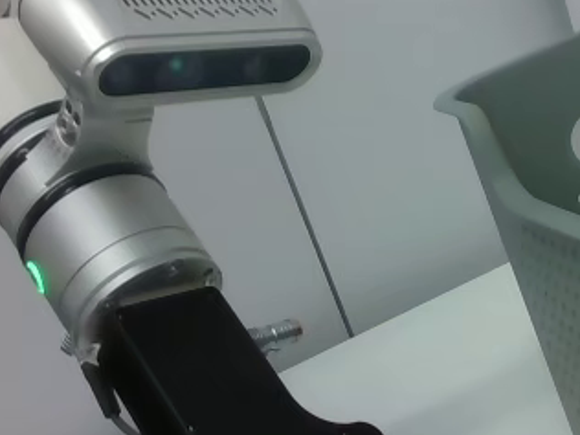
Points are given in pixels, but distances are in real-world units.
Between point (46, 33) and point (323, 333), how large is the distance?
0.564m

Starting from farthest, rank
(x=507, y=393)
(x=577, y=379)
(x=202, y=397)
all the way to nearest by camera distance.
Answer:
(x=507, y=393) → (x=577, y=379) → (x=202, y=397)

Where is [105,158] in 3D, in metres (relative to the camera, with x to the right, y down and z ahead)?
(-0.070, -0.022, 0.432)

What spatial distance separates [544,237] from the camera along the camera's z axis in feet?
1.396

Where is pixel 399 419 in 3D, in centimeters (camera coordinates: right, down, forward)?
(6.8, 12.6, 68.5)

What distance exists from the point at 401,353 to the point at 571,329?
13.52 inches

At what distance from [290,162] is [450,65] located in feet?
0.483

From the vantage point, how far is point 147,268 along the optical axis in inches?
15.96

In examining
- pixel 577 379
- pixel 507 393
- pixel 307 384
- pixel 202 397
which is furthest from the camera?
pixel 307 384

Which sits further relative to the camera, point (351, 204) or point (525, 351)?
point (351, 204)

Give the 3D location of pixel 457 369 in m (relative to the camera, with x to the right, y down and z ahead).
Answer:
(0.109, 0.100, 0.717)

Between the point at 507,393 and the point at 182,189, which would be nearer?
the point at 507,393

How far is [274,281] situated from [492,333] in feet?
0.685

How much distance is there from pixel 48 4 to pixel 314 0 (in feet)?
1.616

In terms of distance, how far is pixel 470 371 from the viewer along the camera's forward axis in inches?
27.78

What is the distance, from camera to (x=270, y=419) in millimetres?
386

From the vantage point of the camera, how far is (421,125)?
88.3 cm

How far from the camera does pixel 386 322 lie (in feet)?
3.005

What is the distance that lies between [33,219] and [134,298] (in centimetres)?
5.3

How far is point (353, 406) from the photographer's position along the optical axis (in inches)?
28.84

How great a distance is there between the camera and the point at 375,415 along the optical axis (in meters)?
0.706

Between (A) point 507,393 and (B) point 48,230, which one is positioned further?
(A) point 507,393

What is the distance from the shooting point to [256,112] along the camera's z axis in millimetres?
863
